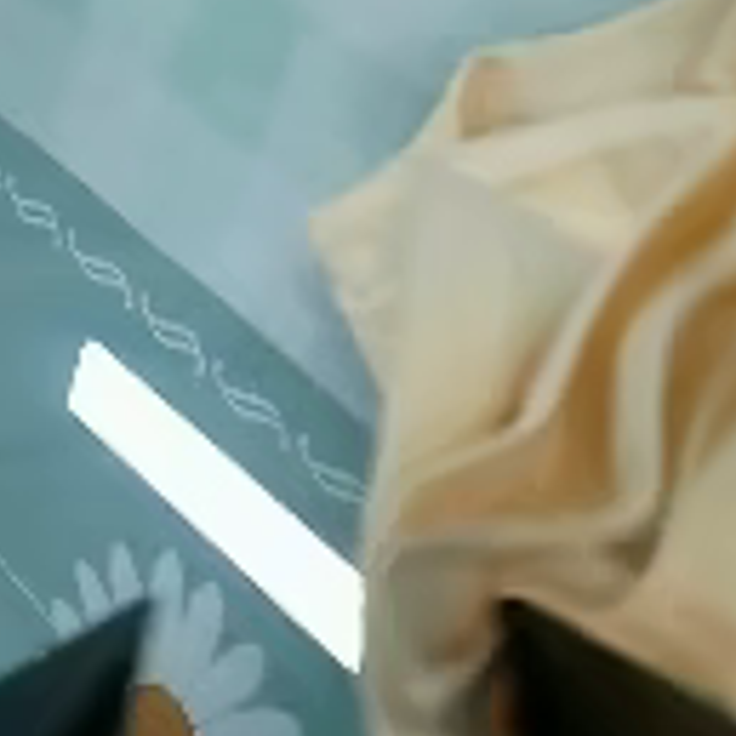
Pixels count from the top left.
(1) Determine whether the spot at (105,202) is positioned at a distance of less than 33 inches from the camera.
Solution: yes
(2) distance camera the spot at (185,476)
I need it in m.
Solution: It's roughly 0.413 metres from the lens.
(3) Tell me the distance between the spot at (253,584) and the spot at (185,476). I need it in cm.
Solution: That's roughly 4.3 centimetres.
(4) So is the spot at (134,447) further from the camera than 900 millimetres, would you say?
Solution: no
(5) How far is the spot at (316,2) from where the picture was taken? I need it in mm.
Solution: I'd say 366 millimetres.
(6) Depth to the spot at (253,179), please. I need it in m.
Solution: 0.386 metres, roughly.
